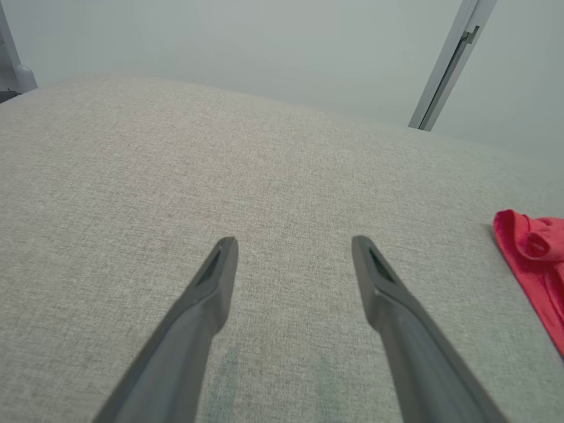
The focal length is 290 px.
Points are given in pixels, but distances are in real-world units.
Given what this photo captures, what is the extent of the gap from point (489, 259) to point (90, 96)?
0.45 m

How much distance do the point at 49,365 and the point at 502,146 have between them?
94.8 centimetres

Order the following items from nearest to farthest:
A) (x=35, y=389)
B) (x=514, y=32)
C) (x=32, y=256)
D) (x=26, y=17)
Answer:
(x=35, y=389) → (x=32, y=256) → (x=514, y=32) → (x=26, y=17)

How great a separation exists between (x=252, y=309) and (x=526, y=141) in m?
0.89

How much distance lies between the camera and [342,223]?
0.720ft

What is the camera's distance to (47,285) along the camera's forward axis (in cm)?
15.8

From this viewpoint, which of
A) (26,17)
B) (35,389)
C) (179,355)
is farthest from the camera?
(26,17)

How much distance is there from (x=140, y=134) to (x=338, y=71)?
531 millimetres

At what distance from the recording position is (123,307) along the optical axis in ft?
0.51

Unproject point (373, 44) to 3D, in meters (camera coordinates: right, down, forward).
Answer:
(0.200, -0.366, 0.624)

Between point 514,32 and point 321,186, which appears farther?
point 514,32

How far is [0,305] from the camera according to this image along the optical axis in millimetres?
148

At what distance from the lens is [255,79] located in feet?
2.31

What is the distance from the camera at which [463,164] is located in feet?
1.10

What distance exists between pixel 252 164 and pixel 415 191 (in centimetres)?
15.6

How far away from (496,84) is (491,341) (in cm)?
71.8

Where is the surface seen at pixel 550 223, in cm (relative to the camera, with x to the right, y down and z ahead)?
(21.0, 0.9, 20.4)

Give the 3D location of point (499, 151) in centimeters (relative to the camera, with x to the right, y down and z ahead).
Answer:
(32.7, -9.1, 40.6)

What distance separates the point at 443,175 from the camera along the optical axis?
0.988ft

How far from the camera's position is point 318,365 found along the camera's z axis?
0.14m

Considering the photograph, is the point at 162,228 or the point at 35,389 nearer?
the point at 35,389

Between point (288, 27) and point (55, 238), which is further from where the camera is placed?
point (288, 27)

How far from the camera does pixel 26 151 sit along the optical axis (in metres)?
0.24
